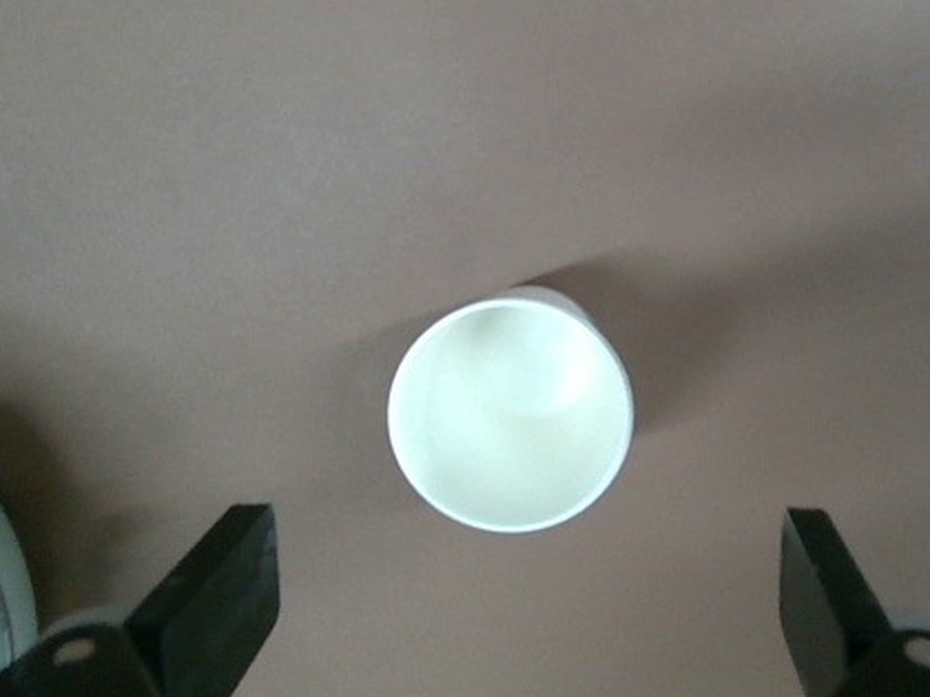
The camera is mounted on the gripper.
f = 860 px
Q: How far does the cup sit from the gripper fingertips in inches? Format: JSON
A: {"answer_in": 7}
